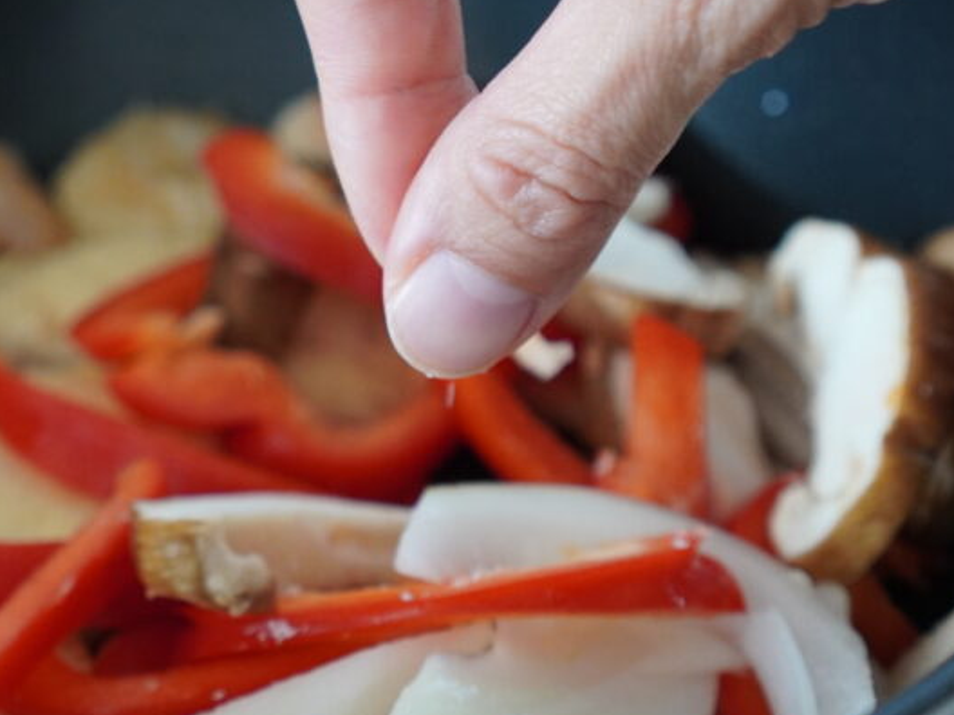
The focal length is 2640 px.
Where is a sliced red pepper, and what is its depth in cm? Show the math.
Position in the image: (477, 596)
Endpoints: (183, 641), (727, 575)
Size in pixels = sqrt((727 - 183)^2 + (641 - 575)^2) = 548 px
True size: about 6.6 cm
Distance from the camera = focal length * true size / size in pixels = 2640 * 6.6 / 548 = 31.8 cm
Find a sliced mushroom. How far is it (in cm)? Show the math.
Position in the image: (866, 394)
Endpoints: (851, 580), (862, 239)
Size in pixels = sqrt((862 - 851)^2 + (580 - 239)^2) = 341 px
True size: about 4.4 cm
Distance from the camera = focal length * true size / size in pixels = 2640 * 4.4 / 341 = 34.1 cm
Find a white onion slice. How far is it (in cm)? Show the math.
Position in the image: (597, 520)
Endpoints: (429, 492), (869, 676)
Size in pixels = sqrt((869 - 429)^2 + (676 - 492)^2) = 477 px
True size: about 5.9 cm
Distance from the camera = focal length * true size / size in pixels = 2640 * 5.9 / 477 = 32.7 cm
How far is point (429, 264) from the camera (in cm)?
27.6
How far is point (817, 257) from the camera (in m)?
0.36
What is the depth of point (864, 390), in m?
0.34
